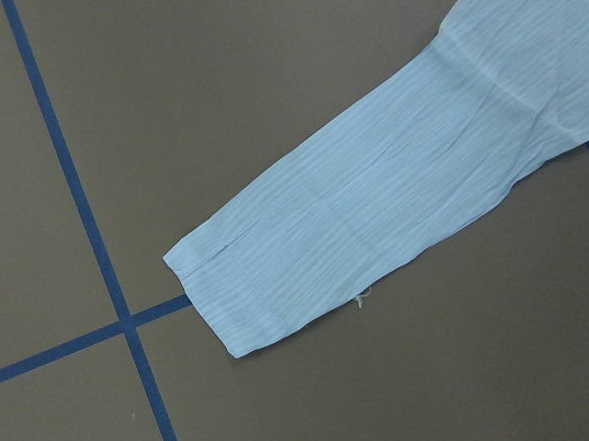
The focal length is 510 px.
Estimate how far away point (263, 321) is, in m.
0.398
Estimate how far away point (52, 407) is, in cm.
40.0
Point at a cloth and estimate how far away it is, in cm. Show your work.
Pixel: (429, 151)
Edges: (359, 101), (468, 223)
Size in the image = √((468 - 359)² + (223 - 101)²) = 164 px
True size ≈ 13.1 cm
Distance from the camera = focal length × true size / size in the image = 510 × 13.1 / 164 = 40.7 cm
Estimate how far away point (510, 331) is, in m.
0.396
